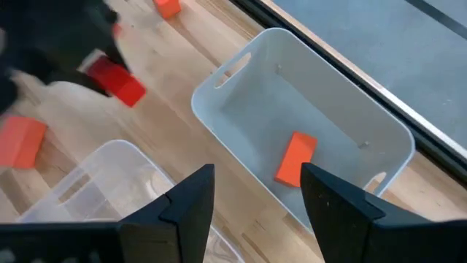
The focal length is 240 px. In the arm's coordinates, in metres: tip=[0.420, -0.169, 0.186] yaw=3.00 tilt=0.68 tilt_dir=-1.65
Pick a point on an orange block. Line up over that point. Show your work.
Orange block: at (302, 143)
Where the gripper would land: (254, 195)
Error right in the image ~ 0.057 m
Error up in the image ~ 0.057 m
Image right, in the arm's axes = (cos(yaw), sin(yaw)) = (cos(3.00), sin(3.00)) = (-0.990, 0.141)
Image up, in the arm's axes = (-sin(yaw), cos(yaw)) = (-0.141, -0.990)
Move = error right * image right + error up * image up = 0.057 * (-0.990, 0.141) + 0.057 * (-0.141, -0.990) = (-0.064, -0.048) m
Goal = tip + move = (0.420, -0.169) + (-0.064, -0.048) = (0.356, -0.217) m
Length of the move = sqrt((-0.064)**2 + (-0.048)**2) = 0.080 m
Lined up before moving (within 0.02 m)? 0.080 >= 0.02, so no
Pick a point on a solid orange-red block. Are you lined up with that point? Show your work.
Solid orange-red block: at (117, 81)
Where the gripper would land: (254, 195)
Error right in the image ~ -0.143 m
Error up in the image ~ 0.110 m
Image right, in the arm's axes = (cos(yaw), sin(yaw)) = (cos(3.00), sin(3.00)) = (-0.990, 0.141)
Image up, in the arm's axes = (-sin(yaw), cos(yaw)) = (-0.141, -0.990)
Move = error right * image right + error up * image up = -0.143 * (-0.990, 0.141) + 0.110 * (-0.141, -0.990) = (0.126, -0.129) m
Goal = tip + move = (0.420, -0.169) + (0.126, -0.129) = (0.546, -0.298) m
Length of the move = sqrt(0.126**2 + (-0.129)**2) = 0.180 m
Lined up (within 0.02 m)? 0.180 >= 0.02, so no
